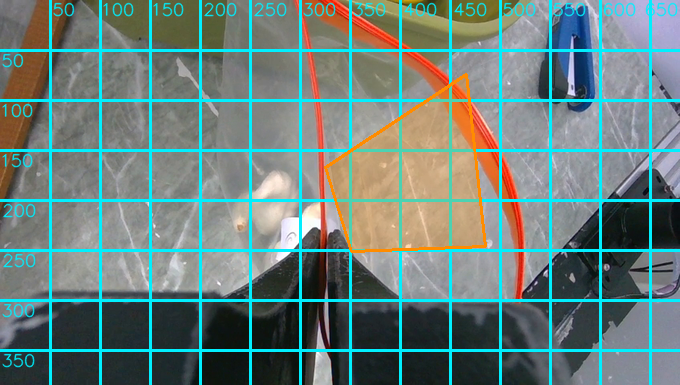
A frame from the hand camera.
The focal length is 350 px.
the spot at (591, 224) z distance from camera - 45.8 cm
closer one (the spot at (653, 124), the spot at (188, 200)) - the spot at (188, 200)
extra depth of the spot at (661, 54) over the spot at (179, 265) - 25.3 cm
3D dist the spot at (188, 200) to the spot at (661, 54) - 75.3 cm
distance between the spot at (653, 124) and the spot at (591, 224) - 21.9 cm
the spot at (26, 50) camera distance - 28.6 cm
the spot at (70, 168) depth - 30.1 cm
